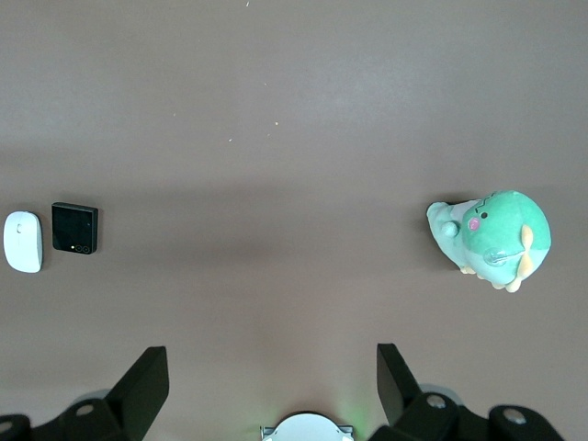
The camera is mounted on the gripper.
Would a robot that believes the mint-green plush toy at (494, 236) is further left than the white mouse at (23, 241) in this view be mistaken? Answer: yes
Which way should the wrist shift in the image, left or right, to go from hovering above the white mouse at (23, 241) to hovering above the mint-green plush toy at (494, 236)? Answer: right
